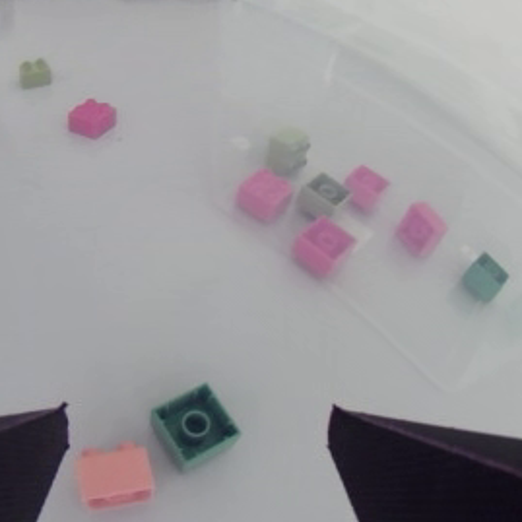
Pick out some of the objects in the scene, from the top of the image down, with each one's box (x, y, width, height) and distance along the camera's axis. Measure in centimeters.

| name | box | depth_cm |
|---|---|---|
| teal toy brick | [19, 58, 33, 31] | 40.0 |
| bright pink toy brick | [68, 99, 48, 41] | 35.0 |
| teal toy brick | [266, 126, 44, 51] | 33.9 |
| bright pink toy brick | [343, 165, 47, 48] | 33.5 |
| bright pink toy brick | [237, 169, 56, 52] | 30.9 |
| teal toy brick | [297, 173, 52, 46] | 31.4 |
| bright pink toy brick | [396, 202, 52, 54] | 31.8 |
| bright pink toy brick | [293, 217, 62, 60] | 28.7 |
| teal toy brick | [462, 252, 46, 51] | 30.0 |
| teal toy brick | [151, 384, 90, 88] | 20.9 |
| bright pink toy brick | [76, 442, 79, 68] | 17.3 |

